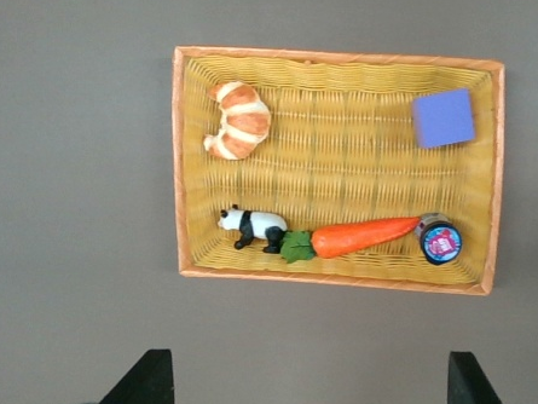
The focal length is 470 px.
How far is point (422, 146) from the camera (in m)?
0.568
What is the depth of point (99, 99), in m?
0.632
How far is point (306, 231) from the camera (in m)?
0.625
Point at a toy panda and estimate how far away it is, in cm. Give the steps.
Position in the image: (254, 224)
Endpoints: (218, 222), (281, 237)
Span in the image = sqrt((281 - 218)^2 + (237 - 222)^2) = 65 px
Actual span ≈ 8.7 cm
Depth = focal length * actual span / span in the image = 470 * 8.7 / 65 = 62.9 cm
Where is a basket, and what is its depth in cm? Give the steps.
Position in the image: (340, 160)
Endpoints: (174, 162), (500, 177)
Span in the image = sqrt((500 - 174)^2 + (177 - 162)^2) = 326 px
Actual span ≈ 39.8 cm
Depth = focal length * actual span / span in the image = 470 * 39.8 / 326 = 57.4 cm
